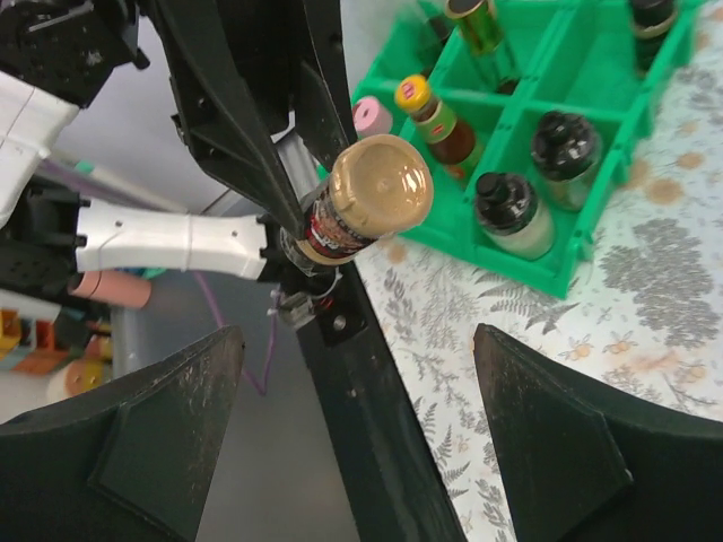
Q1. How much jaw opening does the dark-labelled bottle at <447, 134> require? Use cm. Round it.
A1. about 4 centimeters

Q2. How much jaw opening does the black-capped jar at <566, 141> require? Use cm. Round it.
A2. about 6 centimeters

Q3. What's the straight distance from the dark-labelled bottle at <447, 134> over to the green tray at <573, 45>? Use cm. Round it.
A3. about 20 centimeters

